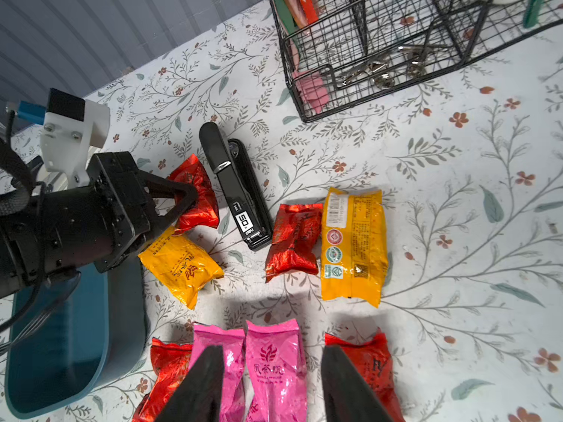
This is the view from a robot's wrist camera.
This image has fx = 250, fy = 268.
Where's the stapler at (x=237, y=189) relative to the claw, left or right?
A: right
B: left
B: left
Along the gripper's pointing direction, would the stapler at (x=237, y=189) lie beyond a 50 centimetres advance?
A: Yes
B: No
B: No
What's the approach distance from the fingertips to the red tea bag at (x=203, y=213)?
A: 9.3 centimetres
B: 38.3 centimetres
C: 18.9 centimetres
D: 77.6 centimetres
C: 18.9 centimetres
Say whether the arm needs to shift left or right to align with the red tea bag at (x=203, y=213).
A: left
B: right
A: left
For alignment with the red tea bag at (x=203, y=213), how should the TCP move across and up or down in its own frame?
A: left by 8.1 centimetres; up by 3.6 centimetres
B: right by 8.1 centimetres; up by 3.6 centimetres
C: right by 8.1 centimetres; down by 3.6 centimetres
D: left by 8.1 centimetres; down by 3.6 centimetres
D: left by 8.1 centimetres; down by 3.6 centimetres
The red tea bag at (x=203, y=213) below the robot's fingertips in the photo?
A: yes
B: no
B: no
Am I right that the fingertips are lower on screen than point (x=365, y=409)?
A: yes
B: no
B: no
